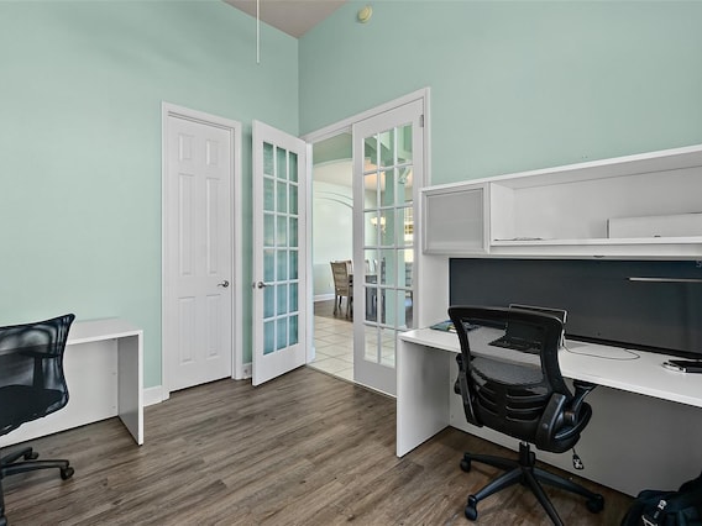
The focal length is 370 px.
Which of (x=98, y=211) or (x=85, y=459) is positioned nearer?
(x=85, y=459)

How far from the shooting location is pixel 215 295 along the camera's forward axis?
344 cm

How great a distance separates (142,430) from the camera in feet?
7.80

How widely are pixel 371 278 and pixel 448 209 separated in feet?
3.91

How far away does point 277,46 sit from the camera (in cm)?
384

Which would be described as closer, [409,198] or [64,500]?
[64,500]

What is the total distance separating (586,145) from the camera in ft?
6.82

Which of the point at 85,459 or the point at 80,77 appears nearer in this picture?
the point at 85,459

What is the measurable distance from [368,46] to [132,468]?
11.8 feet

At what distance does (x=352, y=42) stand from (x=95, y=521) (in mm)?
3841

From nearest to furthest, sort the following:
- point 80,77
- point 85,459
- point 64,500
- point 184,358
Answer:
point 64,500, point 85,459, point 80,77, point 184,358

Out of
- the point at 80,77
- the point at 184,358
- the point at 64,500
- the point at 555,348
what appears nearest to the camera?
the point at 555,348

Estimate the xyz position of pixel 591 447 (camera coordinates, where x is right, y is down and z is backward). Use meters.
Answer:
(1.30, 1.00, -2.01)

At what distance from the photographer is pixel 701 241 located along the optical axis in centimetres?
150

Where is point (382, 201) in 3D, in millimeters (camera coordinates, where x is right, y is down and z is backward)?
(275, -537, -3226)

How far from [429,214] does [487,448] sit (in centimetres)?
155

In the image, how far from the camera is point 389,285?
3.15 metres

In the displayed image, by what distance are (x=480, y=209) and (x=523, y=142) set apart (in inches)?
22.1

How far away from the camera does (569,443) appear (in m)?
1.60

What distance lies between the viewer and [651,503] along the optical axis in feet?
4.93

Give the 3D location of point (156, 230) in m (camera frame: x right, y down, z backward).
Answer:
(-1.62, -0.27, -3.03)

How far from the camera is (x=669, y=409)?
1788mm

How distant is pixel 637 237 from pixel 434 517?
1614mm
